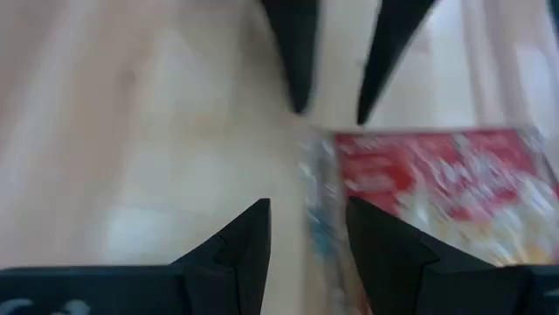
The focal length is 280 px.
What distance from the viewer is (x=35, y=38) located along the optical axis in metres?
0.14

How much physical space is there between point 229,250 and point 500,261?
0.18 meters

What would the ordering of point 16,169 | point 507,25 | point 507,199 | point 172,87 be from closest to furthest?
point 16,169 < point 172,87 < point 507,199 < point 507,25

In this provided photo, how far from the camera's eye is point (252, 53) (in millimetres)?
169

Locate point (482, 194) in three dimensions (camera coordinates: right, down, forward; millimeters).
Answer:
(130, 23, 181)

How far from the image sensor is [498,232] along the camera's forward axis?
179 millimetres

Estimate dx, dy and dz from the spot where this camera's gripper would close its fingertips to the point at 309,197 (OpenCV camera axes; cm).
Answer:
(0.5, 0.1, 4.3)

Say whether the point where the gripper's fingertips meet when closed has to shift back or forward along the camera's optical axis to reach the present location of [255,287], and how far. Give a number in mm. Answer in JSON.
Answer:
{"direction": "back", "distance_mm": 35}

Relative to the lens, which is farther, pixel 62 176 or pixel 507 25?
pixel 507 25

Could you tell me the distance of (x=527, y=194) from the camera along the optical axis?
197 mm

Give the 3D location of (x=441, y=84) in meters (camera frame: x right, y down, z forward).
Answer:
(0.119, -0.056, 0.209)

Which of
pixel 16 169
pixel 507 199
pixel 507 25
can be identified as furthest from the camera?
pixel 507 25

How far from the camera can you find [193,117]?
0.15 metres

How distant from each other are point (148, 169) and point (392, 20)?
0.420 ft

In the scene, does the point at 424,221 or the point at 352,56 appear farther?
the point at 352,56

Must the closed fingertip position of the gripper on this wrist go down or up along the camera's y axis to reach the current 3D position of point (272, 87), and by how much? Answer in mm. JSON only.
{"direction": "up", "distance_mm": 61}

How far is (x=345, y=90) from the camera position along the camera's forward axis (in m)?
0.18

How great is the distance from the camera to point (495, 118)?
21.5 cm

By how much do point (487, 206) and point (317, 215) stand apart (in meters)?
0.12

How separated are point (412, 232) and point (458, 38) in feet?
0.75

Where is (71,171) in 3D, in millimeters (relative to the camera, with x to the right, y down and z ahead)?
(-93, 5, 123)

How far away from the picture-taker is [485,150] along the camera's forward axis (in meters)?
0.19

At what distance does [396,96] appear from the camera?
7.52 inches

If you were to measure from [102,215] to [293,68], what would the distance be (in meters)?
0.12

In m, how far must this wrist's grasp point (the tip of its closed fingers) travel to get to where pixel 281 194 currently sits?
0.04

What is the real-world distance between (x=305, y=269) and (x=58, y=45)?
164 millimetres

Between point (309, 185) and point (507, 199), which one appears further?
point (507, 199)
